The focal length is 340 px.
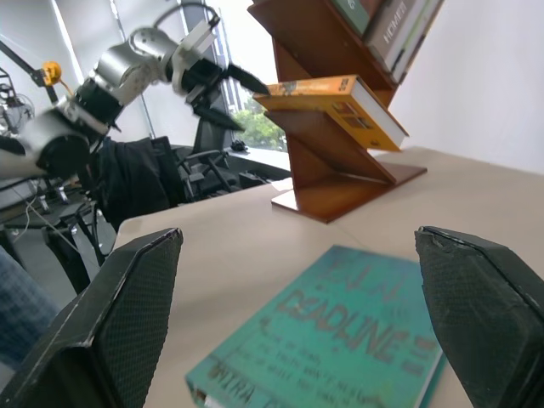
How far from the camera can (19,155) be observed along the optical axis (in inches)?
15.22

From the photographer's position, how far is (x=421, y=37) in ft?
1.943

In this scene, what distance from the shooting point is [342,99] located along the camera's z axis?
0.456 meters

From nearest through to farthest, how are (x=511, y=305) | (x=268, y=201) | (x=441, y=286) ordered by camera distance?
(x=511, y=305) < (x=441, y=286) < (x=268, y=201)

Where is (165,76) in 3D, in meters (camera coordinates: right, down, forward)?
(-0.134, -0.166, 0.432)

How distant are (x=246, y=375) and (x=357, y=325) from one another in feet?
0.351

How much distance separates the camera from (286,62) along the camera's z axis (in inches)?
24.99

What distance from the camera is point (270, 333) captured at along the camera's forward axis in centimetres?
31.5

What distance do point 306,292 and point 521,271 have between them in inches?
11.96

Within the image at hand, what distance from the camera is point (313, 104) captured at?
50.2 cm

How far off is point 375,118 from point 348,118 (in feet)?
0.136

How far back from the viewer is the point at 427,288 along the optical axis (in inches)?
3.66

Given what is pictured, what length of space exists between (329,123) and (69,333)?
1.691 ft

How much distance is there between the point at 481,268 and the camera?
70mm

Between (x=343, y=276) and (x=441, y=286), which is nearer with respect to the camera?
(x=441, y=286)

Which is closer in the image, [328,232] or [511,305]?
[511,305]

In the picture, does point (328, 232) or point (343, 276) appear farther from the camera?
point (328, 232)

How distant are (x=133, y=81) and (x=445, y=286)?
1.419 feet

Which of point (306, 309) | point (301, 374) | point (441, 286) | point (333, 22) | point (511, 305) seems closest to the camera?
point (511, 305)

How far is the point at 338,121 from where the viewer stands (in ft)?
1.713

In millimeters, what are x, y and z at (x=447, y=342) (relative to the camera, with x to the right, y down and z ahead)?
(44, 34, 82)

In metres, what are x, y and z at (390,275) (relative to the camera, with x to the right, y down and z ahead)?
(0.131, 0.076, 0.357)

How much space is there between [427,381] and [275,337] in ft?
0.424
